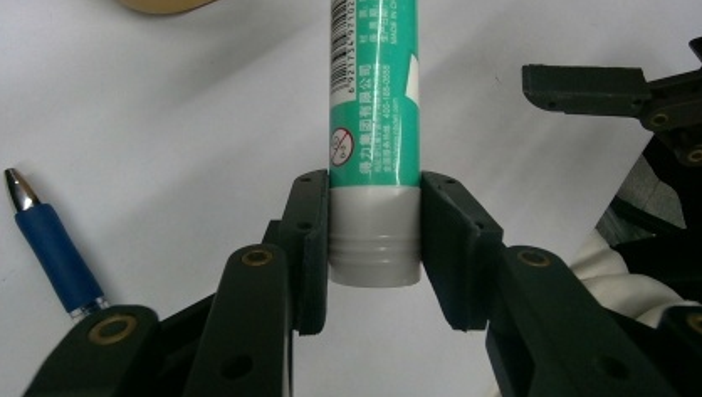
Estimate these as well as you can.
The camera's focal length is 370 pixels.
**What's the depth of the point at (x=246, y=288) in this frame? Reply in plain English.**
The camera is 0.063 m from the point at (x=246, y=288).

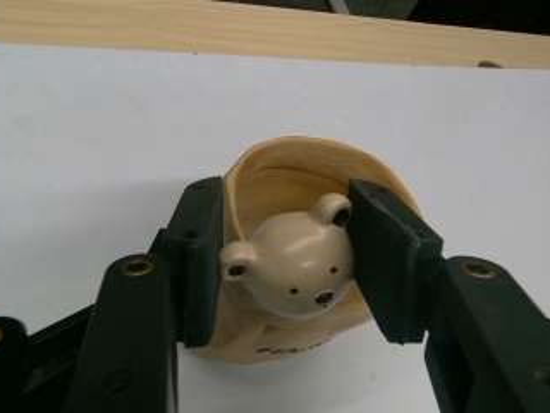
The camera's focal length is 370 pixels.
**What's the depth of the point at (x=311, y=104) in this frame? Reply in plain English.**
The camera is 0.275 m from the point at (x=311, y=104).

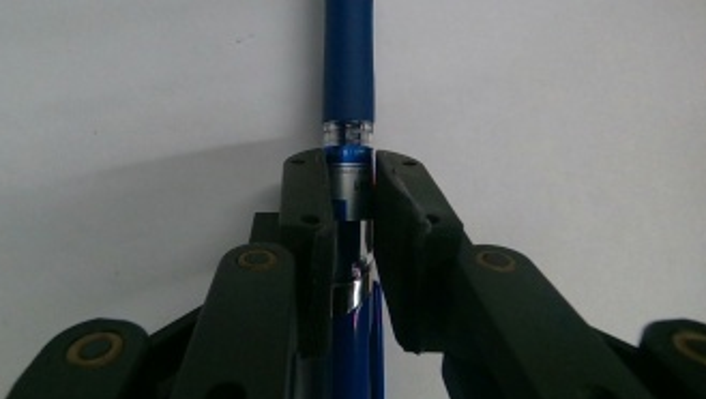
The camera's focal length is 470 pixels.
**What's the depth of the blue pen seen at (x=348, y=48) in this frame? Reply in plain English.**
The camera is 0.091 m from the blue pen seen at (x=348, y=48).

